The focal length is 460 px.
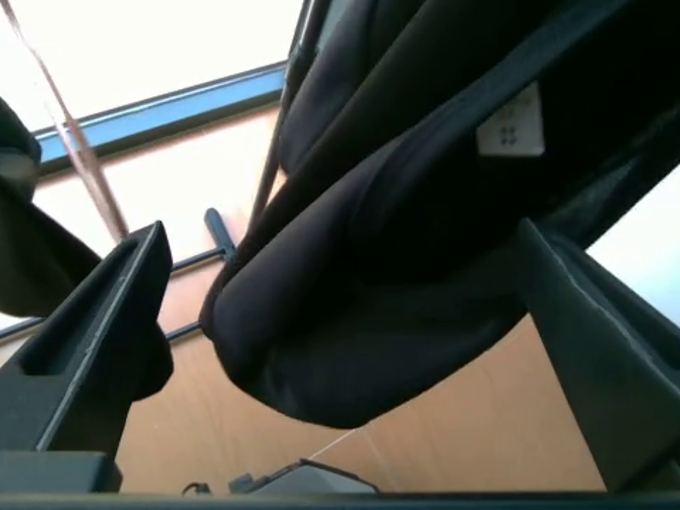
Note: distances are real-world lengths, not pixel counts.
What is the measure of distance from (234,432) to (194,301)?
0.34 metres

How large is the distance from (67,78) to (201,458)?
107.0 centimetres

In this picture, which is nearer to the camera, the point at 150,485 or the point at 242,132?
the point at 150,485

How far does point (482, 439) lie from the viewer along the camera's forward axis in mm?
1241

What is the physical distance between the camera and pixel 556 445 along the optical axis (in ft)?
4.23

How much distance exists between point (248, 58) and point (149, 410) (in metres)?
1.06

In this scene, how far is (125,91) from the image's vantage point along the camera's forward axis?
1.27m

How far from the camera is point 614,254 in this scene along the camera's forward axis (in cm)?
128.3

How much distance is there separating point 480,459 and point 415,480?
19.1 cm

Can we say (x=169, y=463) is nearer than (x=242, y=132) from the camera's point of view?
Yes

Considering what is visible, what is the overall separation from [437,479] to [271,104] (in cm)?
117.8

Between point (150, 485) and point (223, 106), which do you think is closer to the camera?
point (150, 485)

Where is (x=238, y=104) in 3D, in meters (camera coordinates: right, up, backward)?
(-0.311, 0.461, -1.390)

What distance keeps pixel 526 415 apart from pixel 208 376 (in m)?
0.86

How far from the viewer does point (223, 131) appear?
137.3 cm

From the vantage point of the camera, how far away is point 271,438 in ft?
3.63

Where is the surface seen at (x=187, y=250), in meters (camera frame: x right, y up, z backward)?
(-0.407, 0.014, -1.208)

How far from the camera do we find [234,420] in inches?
43.19

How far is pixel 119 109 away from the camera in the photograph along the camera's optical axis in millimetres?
1259

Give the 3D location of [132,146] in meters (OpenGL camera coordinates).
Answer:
(-0.591, 0.309, -1.274)

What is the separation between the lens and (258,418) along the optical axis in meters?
1.11
